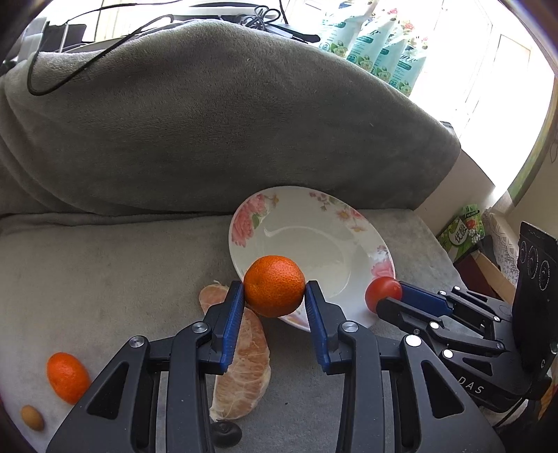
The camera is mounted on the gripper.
Taking depth into account, what's the distance between the flowered plate located at [305, 225] and the small red tomato located at [384, 286], in centimetres? Tell me briefly. Answer: approx 12.1 cm
will need to grip the orange located at [274, 280], how wide is it
(in centimetres) Tell me briefly. Answer: Around 3.3 cm across.
Compute the depth of the orange located at [274, 280] in camera coordinates. (in centimetres) Tell me briefly. Answer: Looks like 10.9 cm.
